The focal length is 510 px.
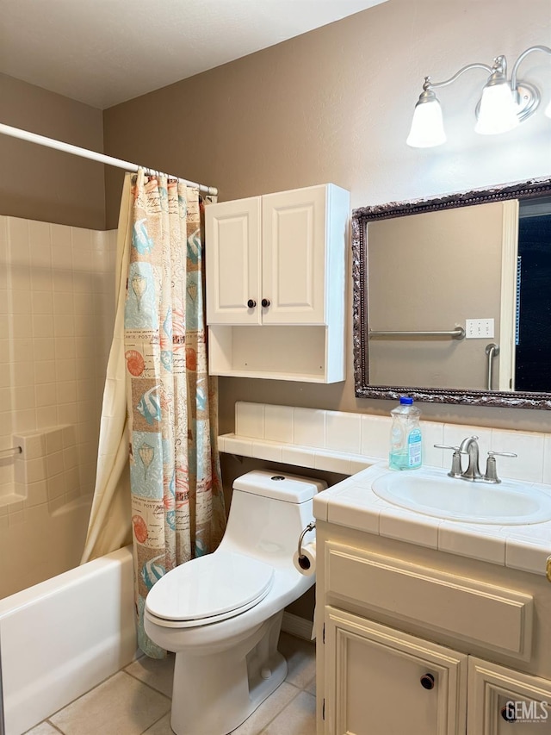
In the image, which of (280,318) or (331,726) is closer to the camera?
(331,726)

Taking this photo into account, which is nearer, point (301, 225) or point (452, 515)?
point (452, 515)

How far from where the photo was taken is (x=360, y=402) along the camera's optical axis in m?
1.96

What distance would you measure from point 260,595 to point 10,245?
1.90 metres

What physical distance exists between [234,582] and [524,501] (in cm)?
92

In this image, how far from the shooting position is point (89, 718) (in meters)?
1.72

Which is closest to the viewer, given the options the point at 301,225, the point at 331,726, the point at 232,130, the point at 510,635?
the point at 510,635

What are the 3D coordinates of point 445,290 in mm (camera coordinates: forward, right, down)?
(1713, 568, -256)

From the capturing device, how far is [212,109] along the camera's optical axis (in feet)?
7.51

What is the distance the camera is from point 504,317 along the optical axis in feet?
5.28

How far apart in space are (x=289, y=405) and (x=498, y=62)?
1.37 metres

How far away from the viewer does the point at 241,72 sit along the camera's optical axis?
2.18m

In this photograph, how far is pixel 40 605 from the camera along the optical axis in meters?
1.69

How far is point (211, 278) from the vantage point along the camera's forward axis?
6.96 ft

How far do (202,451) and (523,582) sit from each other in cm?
134

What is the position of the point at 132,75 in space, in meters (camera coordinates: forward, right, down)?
(2.36, -0.66, -1.34)

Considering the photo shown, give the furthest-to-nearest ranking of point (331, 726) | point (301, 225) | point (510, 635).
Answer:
point (301, 225)
point (331, 726)
point (510, 635)

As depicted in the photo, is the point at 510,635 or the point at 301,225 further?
the point at 301,225

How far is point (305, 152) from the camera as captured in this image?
202cm

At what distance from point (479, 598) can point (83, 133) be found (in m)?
2.72

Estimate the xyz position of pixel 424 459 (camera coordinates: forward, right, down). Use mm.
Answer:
(1773, 517, 319)

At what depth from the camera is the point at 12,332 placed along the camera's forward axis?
7.82ft

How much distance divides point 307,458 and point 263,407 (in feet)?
1.03
